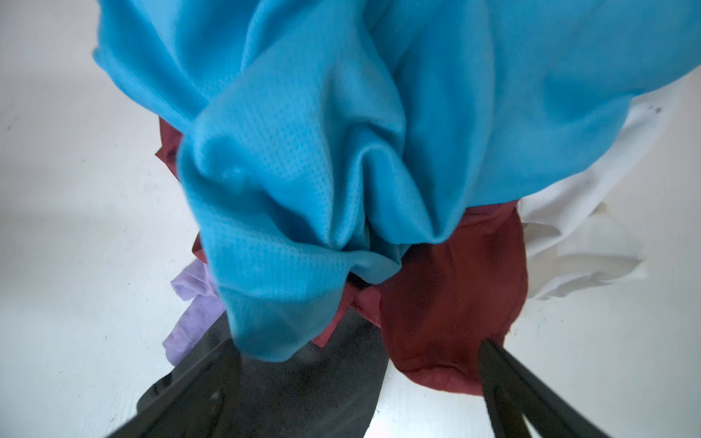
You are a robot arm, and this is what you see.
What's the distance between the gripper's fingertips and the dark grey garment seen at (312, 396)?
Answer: 12 centimetres.
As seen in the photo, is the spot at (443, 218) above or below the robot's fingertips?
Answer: Above.
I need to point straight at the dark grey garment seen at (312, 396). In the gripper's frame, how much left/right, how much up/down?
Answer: 3 centimetres left, 11 centimetres down.
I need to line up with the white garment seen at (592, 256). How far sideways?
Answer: 15 centimetres right.
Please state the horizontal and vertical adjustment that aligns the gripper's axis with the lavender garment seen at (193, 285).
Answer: 13 centimetres left, 5 centimetres down.
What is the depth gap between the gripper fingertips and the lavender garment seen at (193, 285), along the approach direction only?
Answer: 10 centimetres.
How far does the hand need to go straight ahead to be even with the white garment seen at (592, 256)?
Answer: 6 centimetres.
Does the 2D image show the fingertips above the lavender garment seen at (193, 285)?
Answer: No.
